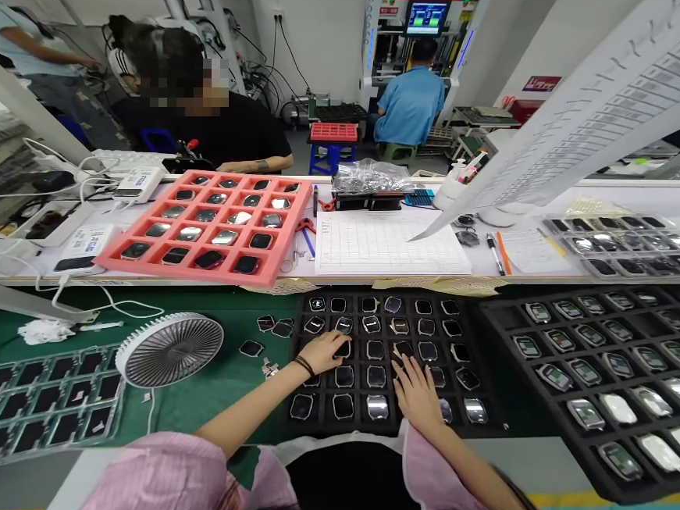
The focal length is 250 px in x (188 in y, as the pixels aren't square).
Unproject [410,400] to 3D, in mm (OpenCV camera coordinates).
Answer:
(135, 370, 483)

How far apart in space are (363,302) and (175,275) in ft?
1.412

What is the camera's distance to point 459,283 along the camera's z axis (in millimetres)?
507

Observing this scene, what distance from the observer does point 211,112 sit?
830mm

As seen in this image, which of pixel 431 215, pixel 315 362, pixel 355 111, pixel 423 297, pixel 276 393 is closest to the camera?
pixel 276 393

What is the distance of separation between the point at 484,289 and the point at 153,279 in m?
0.662

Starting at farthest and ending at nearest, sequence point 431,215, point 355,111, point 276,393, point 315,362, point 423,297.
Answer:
point 355,111 → point 423,297 → point 431,215 → point 315,362 → point 276,393

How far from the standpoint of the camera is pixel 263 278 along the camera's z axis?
421 mm

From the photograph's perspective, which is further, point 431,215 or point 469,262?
point 431,215

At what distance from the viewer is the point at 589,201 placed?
650mm

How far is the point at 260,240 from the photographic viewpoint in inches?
18.93

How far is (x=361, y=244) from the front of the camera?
1.696 feet

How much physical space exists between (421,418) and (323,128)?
231.3 cm

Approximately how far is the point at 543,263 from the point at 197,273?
2.165 ft

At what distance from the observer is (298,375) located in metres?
0.427

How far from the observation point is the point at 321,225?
1.793 ft

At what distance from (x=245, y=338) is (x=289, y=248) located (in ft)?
1.140

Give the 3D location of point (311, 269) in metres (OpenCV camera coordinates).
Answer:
(-0.053, 0.036, 0.472)

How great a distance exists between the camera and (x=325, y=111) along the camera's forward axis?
7.041 ft

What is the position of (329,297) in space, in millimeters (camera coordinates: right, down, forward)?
(-27, 148, 665)

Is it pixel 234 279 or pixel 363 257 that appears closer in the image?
pixel 234 279

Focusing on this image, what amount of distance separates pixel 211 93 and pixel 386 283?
3.307 feet

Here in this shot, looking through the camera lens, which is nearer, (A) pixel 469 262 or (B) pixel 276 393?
(B) pixel 276 393
